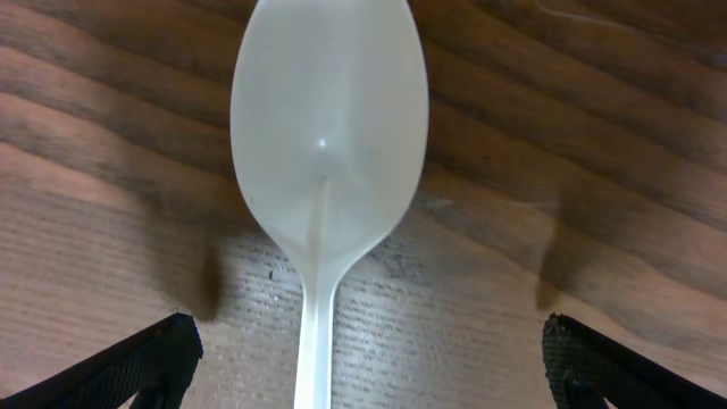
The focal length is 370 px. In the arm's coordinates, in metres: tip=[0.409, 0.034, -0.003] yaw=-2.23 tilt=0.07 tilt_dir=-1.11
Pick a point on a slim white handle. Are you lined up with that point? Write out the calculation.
Slim white handle: at (316, 319)
Spot straight below the gripper: (361, 314)
Offset right in the image: about -0.012 m
Offset up in the image: about 0.002 m
Image right, in the arm's axes = (cos(yaw), sin(yaw)) = (cos(-2.23), sin(-2.23)) = (-0.612, -0.790)
Image up, in the arm's axes = (-sin(yaw), cos(yaw)) = (0.790, -0.612)
Move = offset right * image right + offset up * image up = -0.012 * (-0.612, -0.790) + 0.002 * (0.790, -0.612) = (0.009, 0.008) m
Goal = tip + move = (0.409, 0.034) + (0.009, 0.008) = (0.418, 0.042) m
Length of the move = sqrt(0.009^2 + 0.008^2) = 0.012 m
Lined up (within 0.02 m)? 0.012 < 0.02, so yes
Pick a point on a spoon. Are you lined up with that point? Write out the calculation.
Spoon: at (329, 117)
Spot straight below the gripper: (361, 314)
Offset right in the image: about -0.006 m
Offset up in the image: about 0.056 m
Image right, in the arm's axes = (cos(yaw), sin(yaw)) = (cos(-2.23), sin(-2.23)) = (-0.612, -0.790)
Image up, in the arm's axes = (-sin(yaw), cos(yaw)) = (0.790, -0.612)
Move = offset right * image right + offset up * image up = -0.006 * (-0.612, -0.790) + 0.056 * (0.790, -0.612) = (0.048, -0.030) m
Goal = tip + move = (0.409, 0.034) + (0.048, -0.030) = (0.457, 0.004) m
Length of the move = sqrt(0.048^2 + (-0.030)^2) = 0.057 m
Lined up (within 0.02 m)? 0.057 >= 0.02, so no
